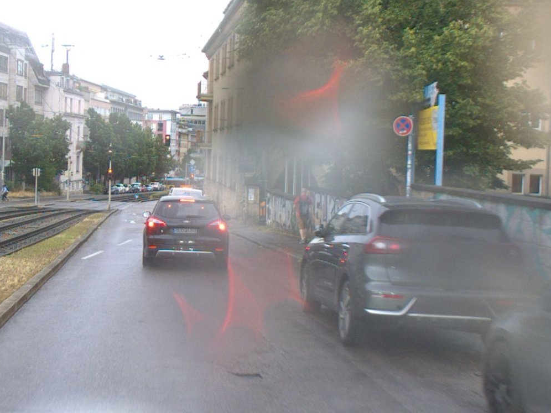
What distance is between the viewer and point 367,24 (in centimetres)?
2405

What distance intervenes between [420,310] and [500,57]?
58.1 ft

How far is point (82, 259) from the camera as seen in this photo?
766 inches

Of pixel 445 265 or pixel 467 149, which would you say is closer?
pixel 445 265

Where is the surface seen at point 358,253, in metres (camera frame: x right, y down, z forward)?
(0.83, 0.45, 9.17)

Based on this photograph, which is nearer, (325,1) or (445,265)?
(445,265)

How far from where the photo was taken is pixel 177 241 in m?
17.5

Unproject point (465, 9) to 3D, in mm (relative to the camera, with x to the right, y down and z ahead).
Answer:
(5389, -5368, 25947)

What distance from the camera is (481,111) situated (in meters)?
25.6

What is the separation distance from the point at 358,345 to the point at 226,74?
2156 inches

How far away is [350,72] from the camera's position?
23017 millimetres

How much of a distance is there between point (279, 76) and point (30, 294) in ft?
44.6

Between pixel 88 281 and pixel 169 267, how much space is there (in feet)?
10.5

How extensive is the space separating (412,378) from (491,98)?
18.7m

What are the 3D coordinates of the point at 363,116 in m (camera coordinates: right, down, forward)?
(2.38, -2.37, 24.80)

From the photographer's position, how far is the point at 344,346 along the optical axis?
915 cm

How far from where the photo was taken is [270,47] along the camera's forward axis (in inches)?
1010

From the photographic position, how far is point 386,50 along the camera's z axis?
24.2m

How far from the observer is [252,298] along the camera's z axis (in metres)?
13.4

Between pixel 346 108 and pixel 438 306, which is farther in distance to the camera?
pixel 346 108

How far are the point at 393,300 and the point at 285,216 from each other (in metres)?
28.8

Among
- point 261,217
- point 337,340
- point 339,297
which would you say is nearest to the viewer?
point 339,297

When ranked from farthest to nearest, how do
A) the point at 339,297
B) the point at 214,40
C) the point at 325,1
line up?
the point at 214,40 > the point at 325,1 > the point at 339,297
